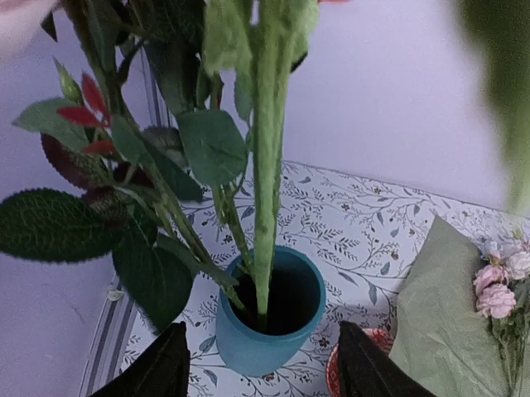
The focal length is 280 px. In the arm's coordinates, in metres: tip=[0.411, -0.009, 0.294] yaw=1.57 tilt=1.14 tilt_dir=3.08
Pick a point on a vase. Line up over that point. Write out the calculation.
Vase: pixel (252, 353)
Spot straight below the gripper: (236, 376)
Gap right in the picture ≈ 0.006 m
Gap up in the picture ≈ 0.010 m
Picture right, in the arm's axes = (cos(yaw), sin(yaw)) = (cos(1.57), sin(1.57)) = (0.001, 1.000)
Picture up, in the arm's axes = (-sin(yaw), cos(yaw)) = (-1.000, 0.001)
Move = gap right × picture right + gap up × picture up = 0.006 × (0.001, 1.000) + 0.010 × (-1.000, 0.001) = (-0.010, 0.006) m
Target = tip + move = (0.411, -0.009) + (-0.010, 0.006) = (0.401, -0.003) m
Distance to move = √((-0.010)² + 0.006²) = 0.012 m
Already lined up (within 0.02 m)? 0.012 < 0.02, so yes
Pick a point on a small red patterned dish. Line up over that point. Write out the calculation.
Small red patterned dish: pixel (383, 339)
Spot straight below the gripper: (236, 376)
Gap right in the picture ≈ 0.185 m
Gap up in the picture ≈ 0.034 m
Picture right, in the arm's axes = (cos(yaw), sin(yaw)) = (cos(1.57), sin(1.57)) = (0.001, 1.000)
Picture up, in the arm's axes = (-sin(yaw), cos(yaw)) = (-1.000, 0.001)
Move = gap right × picture right + gap up × picture up = 0.185 × (0.001, 1.000) + 0.034 × (-1.000, 0.001) = (-0.034, 0.185) m
Target = tip + move = (0.411, -0.009) + (-0.034, 0.185) = (0.377, 0.176) m
Distance to move = √((-0.034)² + 0.185²) = 0.188 m
Already lined up (within 0.02 m)? 0.188 ≥ 0.02, so no
